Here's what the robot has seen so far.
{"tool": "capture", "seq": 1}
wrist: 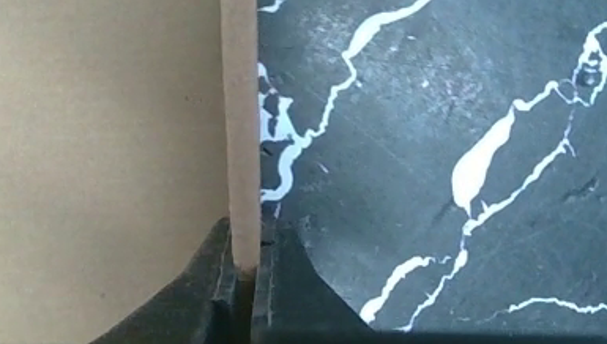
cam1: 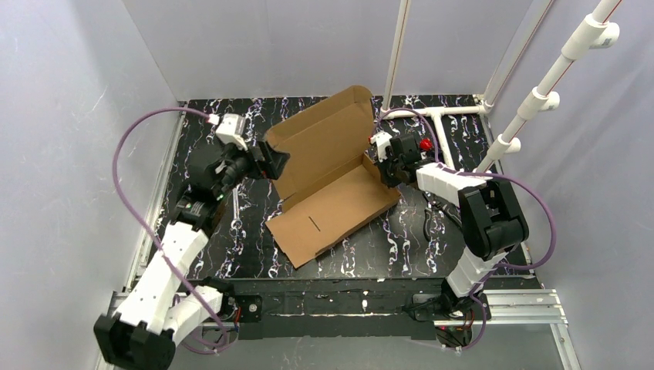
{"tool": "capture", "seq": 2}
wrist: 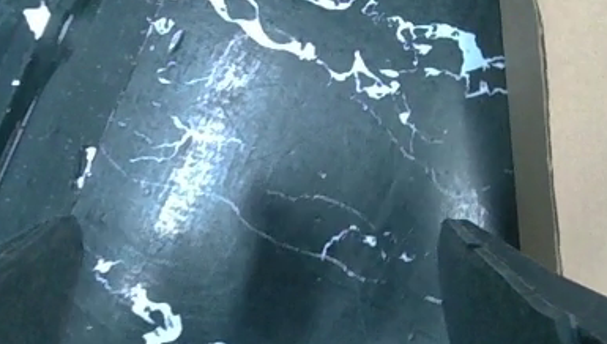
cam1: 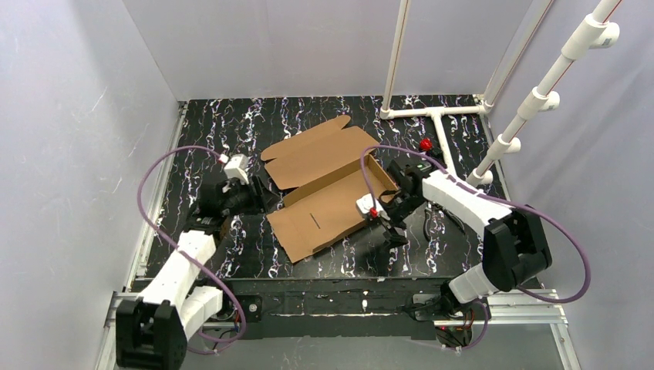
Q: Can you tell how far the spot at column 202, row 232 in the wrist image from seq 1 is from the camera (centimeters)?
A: 17.3
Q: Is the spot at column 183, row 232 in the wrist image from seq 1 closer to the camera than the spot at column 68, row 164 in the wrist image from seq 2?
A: Yes
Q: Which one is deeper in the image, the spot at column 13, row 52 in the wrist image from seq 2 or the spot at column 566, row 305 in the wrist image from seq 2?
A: spot at column 13, row 52 in the wrist image from seq 2
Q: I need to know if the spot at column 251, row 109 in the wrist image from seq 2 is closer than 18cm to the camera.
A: No
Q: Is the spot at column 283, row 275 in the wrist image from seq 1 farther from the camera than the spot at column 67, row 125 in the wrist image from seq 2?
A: No
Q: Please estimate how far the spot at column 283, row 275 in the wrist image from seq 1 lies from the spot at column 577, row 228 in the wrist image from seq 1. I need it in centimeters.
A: 10.8
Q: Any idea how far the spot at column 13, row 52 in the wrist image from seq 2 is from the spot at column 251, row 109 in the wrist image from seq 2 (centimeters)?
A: 9.4
